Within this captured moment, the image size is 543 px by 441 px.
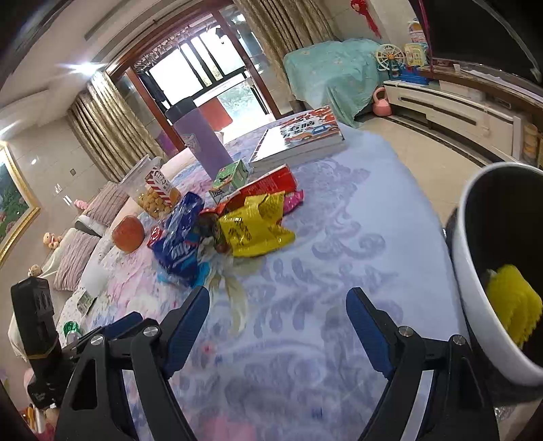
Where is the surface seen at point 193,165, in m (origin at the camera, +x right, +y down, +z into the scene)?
(-0.279, -0.229, 0.649)

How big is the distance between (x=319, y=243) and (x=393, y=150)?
0.571 feet

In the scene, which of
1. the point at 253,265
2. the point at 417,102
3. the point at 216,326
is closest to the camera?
the point at 216,326

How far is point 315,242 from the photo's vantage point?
0.581 feet

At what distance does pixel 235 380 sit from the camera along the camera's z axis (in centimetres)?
12.3

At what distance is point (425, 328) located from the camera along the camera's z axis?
0.088 metres

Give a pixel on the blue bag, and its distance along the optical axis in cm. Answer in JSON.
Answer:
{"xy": [180, 241], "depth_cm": 20.7}

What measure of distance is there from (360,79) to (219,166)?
4.953 ft

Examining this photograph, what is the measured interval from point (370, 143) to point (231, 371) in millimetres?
314

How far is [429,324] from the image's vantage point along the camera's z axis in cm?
8.8

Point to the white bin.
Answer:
(475, 271)

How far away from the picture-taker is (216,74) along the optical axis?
9.150 feet

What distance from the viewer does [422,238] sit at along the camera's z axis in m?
0.126

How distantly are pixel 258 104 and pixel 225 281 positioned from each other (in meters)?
3.783

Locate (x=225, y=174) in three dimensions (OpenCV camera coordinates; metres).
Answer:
(-0.083, -0.095, 0.329)

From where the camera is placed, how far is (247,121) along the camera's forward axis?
3.219 m

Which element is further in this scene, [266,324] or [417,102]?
[417,102]

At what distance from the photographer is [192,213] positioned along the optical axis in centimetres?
22.1

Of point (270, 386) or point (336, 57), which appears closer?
point (270, 386)
